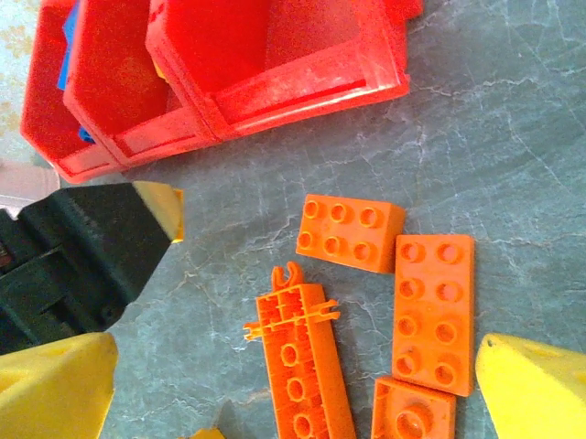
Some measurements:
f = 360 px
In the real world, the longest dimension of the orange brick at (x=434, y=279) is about 6.2 centimetres.
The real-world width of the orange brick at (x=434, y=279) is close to 3.2 centimetres.
